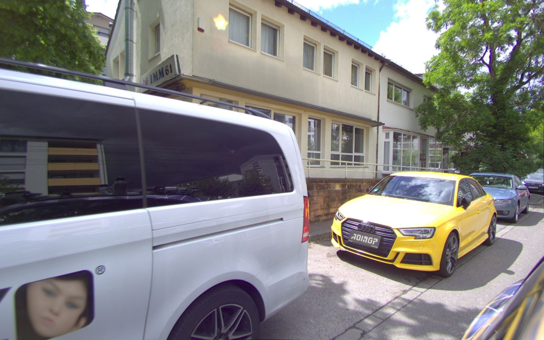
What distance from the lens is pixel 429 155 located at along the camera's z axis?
19.4 m

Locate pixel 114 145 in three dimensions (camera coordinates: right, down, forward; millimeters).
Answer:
(-761, -103, 1391)

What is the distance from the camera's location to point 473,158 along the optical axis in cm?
1572

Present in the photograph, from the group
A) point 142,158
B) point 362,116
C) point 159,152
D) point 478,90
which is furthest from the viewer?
point 478,90

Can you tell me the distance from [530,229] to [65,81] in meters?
9.76

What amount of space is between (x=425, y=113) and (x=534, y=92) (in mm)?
8393

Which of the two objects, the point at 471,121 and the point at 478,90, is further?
the point at 478,90

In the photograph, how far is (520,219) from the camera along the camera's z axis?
8.07 meters

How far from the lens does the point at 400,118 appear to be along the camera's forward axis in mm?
17114

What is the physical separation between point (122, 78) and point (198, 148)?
0.62 m

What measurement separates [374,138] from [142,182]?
14.8m

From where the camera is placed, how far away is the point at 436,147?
20392mm

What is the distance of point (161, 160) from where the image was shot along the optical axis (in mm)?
1586

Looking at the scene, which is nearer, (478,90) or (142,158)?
(142,158)

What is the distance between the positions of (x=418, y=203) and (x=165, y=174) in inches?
157

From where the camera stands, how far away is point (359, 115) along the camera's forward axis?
41.3 feet

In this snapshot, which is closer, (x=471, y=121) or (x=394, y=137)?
(x=471, y=121)

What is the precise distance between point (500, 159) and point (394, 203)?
14.3m

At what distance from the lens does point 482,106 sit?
14.8 m

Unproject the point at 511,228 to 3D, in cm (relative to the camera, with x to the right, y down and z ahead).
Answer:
(620, 152, 717)

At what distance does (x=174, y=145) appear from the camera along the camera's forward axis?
1.66 metres

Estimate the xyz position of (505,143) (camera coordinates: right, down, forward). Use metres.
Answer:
(13.26, -1.25, 15.73)

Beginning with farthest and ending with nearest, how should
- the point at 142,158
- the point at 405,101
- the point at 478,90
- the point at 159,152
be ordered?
the point at 405,101
the point at 478,90
the point at 159,152
the point at 142,158
